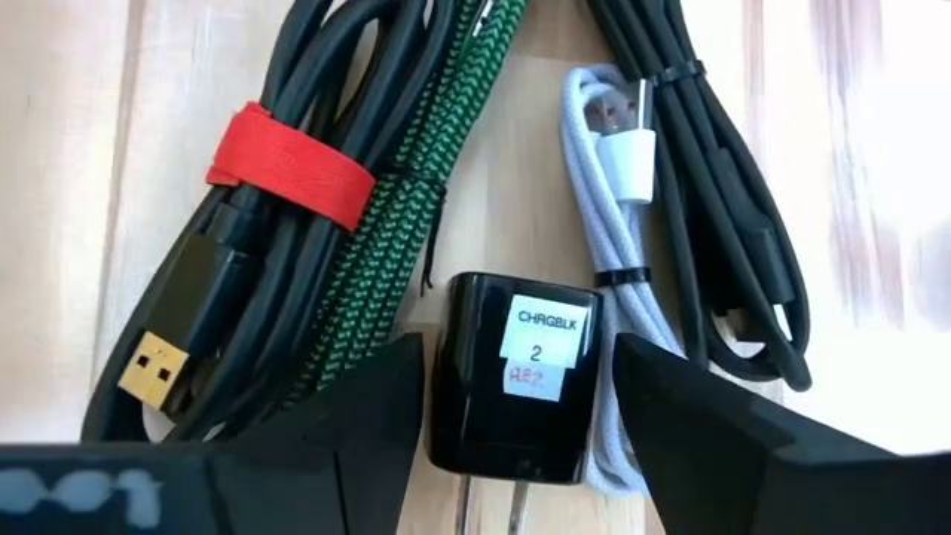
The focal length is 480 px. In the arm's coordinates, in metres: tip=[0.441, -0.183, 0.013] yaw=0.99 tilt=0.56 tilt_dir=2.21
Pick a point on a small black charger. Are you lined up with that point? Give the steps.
Small black charger: pixel (511, 378)
Going straight down, the gripper lands at: (523, 355)
Offset right in the picture ≈ -0.008 m
Offset up in the picture ≈ -0.005 m
Picture right, in the arm's axes = (cos(yaw), sin(yaw)) = (cos(0.99), sin(0.99)) = (0.549, 0.836)
Picture up, in the arm's axes = (-sin(yaw), cos(yaw)) = (-0.836, 0.549)
Move = offset right · picture right + offset up · picture up = -0.008 · (0.549, 0.836) + (-0.005) · (-0.836, 0.549) = (0.000, -0.009) m
Goal = tip + move = (0.441, -0.183) + (0.000, -0.009) = (0.441, -0.192) m
Length of the move = √(0.000² + (-0.009)²) = 0.009 m
Lined up (within 0.02 m)? 0.009 < 0.02, so yes
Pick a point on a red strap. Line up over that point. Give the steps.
Red strap: pixel (290, 164)
Going straight down, the gripper lands at: (523, 355)
Offset right in the picture ≈ -0.050 m
Offset up in the picture ≈ 0.036 m
Picture right, in the arm's axes = (cos(yaw), sin(yaw)) = (cos(0.99), sin(0.99)) = (0.549, 0.836)
Picture up, in the arm's axes = (-sin(yaw), cos(yaw)) = (-0.836, 0.549)
Move = offset right · picture right + offset up · picture up = -0.050 · (0.549, 0.836) + 0.036 · (-0.836, 0.549) = (-0.058, -0.022) m
Goal = tip + move = (0.441, -0.183) + (-0.058, -0.022) = (0.383, -0.205) m
Length of the move = √((-0.058)² + (-0.022)²) = 0.062 m
Lined up to begin with (within 0.02 m)? 0.062 ≥ 0.02, so no
